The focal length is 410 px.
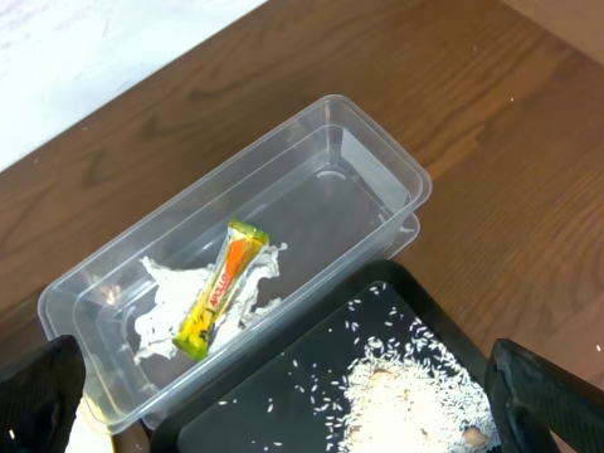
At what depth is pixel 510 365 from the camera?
0.287ft

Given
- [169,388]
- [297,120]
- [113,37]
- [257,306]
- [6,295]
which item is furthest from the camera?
[113,37]

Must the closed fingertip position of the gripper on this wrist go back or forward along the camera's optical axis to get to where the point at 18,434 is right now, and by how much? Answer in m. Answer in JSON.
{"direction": "back", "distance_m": 0.023}

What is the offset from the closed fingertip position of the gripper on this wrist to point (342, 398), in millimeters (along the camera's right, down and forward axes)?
(41, 119, 272)

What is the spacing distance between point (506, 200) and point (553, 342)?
145mm

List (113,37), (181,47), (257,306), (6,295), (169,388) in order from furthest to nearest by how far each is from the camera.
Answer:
(181,47) → (113,37) → (6,295) → (257,306) → (169,388)

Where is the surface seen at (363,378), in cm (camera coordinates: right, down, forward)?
(5.5, 13.7, 37.3)

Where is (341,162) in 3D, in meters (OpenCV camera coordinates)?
(0.042, -0.068, 0.444)

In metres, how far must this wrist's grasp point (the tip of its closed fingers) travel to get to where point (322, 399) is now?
0.30

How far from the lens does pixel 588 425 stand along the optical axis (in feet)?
0.22

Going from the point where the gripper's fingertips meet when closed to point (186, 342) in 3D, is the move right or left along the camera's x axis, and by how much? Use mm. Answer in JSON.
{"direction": "left", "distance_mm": 100}

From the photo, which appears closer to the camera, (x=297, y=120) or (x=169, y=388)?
(x=169, y=388)

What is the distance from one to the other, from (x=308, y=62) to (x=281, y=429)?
1.404ft

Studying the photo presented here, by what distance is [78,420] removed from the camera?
0.37 meters

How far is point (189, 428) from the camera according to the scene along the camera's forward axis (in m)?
0.37

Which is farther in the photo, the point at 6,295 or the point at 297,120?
the point at 6,295

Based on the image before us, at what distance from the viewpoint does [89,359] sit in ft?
1.07

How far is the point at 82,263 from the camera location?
12.87 inches

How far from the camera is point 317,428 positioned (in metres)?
0.36

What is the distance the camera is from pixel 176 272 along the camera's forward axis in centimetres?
39.9

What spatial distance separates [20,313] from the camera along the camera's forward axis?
42.3 centimetres

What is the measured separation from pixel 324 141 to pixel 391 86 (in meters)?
0.15

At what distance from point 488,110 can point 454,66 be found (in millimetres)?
74

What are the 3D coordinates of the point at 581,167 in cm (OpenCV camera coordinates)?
(29.5, -6.2, 44.4)

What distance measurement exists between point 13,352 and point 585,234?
59.4 cm

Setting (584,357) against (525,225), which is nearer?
(584,357)

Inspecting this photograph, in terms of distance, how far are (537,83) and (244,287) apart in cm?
41.2
